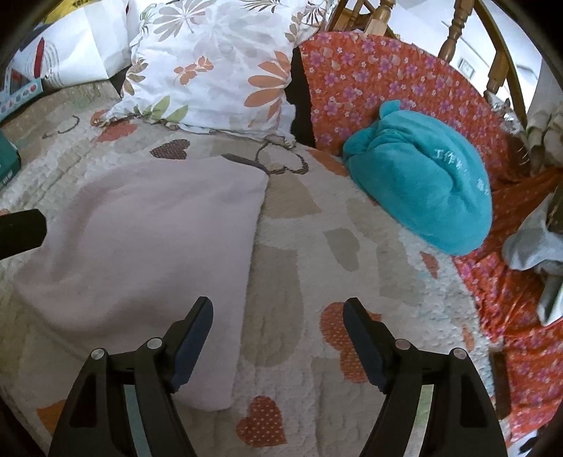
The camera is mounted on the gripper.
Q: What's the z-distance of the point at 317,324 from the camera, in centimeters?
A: 19.5 centimeters
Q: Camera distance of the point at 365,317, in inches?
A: 3.6 inches
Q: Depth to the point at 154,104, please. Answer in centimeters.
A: 32.1 centimeters
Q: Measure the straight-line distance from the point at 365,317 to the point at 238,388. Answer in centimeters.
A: 11.3 centimeters
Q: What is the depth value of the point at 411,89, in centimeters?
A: 33.5 centimeters
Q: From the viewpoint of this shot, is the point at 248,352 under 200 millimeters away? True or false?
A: true
